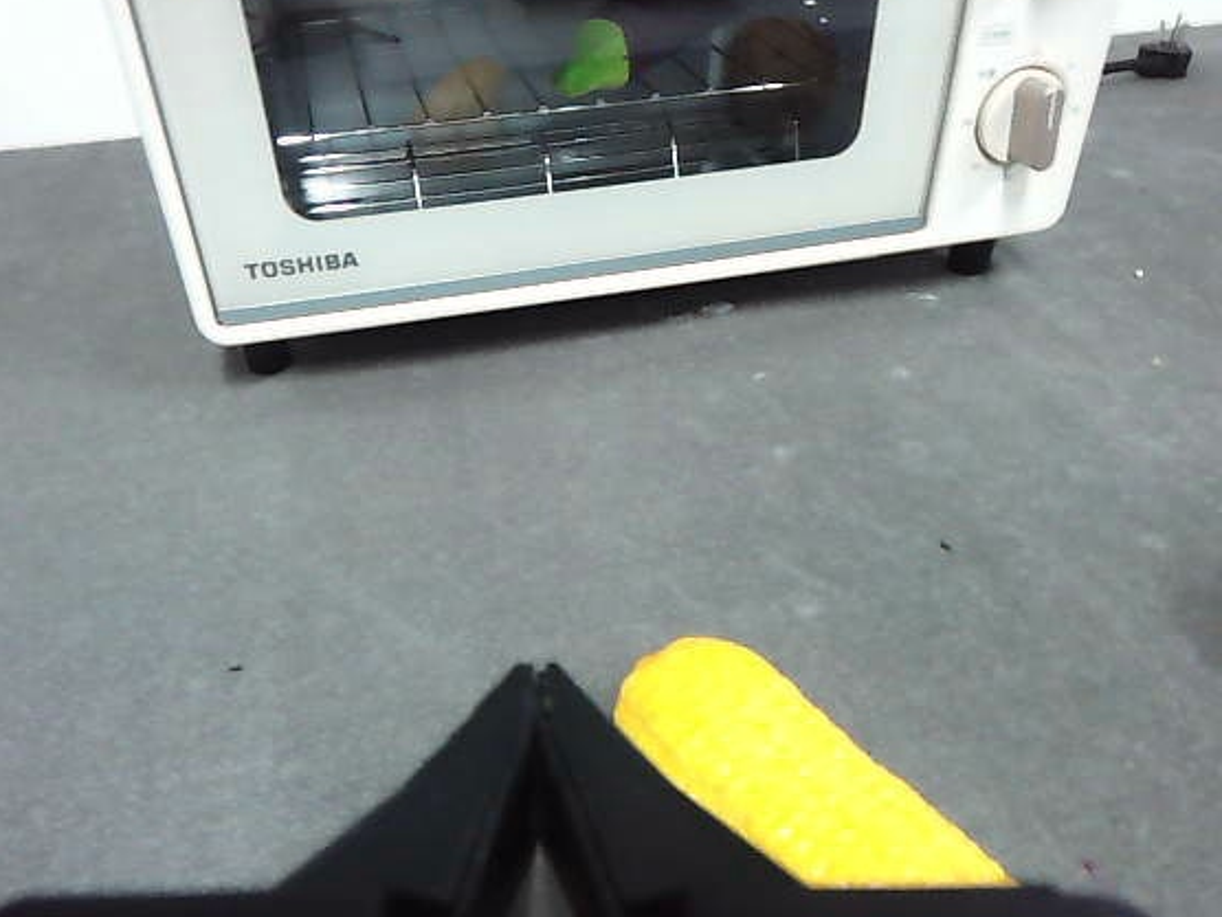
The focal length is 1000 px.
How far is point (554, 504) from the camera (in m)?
0.34
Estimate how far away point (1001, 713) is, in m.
0.26
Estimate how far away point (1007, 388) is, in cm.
38.4
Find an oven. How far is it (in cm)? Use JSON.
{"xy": [585, 212], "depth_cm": 38.6}
